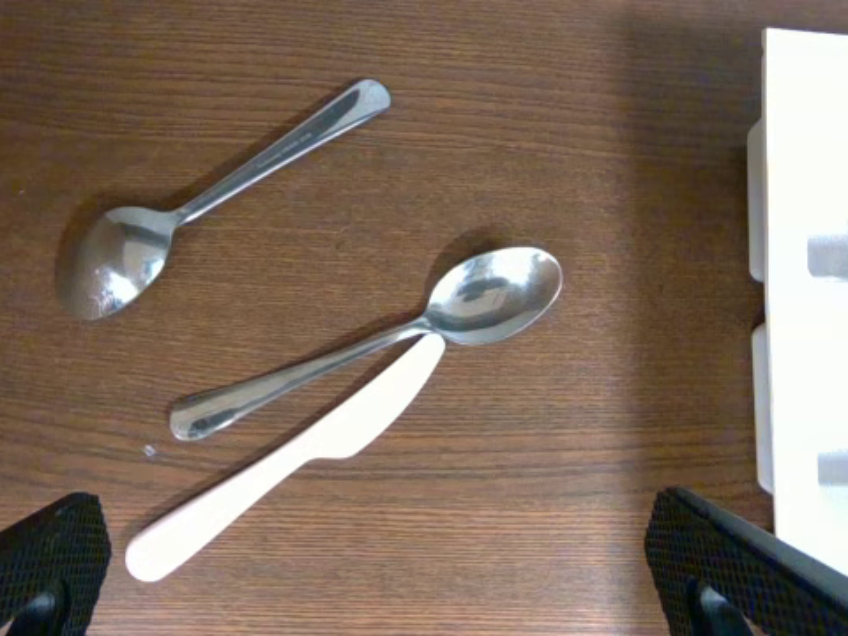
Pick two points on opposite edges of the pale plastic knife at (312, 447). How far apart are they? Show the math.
Real span ~ 17.1 cm
Opposite edges: (130, 573), (436, 363)
Span in pixels = sqrt((436 - 130)**2 + (573 - 363)**2) = 371 px
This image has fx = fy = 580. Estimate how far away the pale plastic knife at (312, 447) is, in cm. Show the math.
Distance from the camera = focal length * real span / span in pixels = 580 * 17.1 / 371 = 26.7 cm
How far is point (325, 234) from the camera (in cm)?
28.3
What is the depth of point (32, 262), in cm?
27.6
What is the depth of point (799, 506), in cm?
22.6
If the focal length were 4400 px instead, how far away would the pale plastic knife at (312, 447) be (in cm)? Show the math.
Distance from the camera = focal length * real span / span in pixels = 4400 * 17.1 / 371 = 202.8 cm
